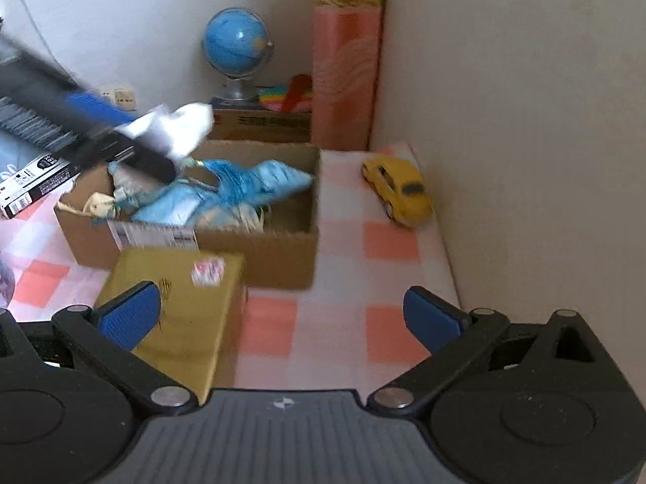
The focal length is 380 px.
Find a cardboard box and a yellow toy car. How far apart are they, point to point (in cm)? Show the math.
Cardboard box: at (280, 255), depth ~ 28.2 cm
Yellow toy car: at (396, 180), depth ~ 38.4 cm
Offset across the image ~ 13.5 cm
Depth offset = 38.4 - 28.2 = 10.2 cm
Straight-line distance = sqrt(offset across the image**2 + depth offset**2) = sqrt(13.5**2 + 10.2**2) = 16.9 cm
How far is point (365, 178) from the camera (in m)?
0.446
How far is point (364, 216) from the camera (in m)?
0.393
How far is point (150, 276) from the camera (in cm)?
24.1
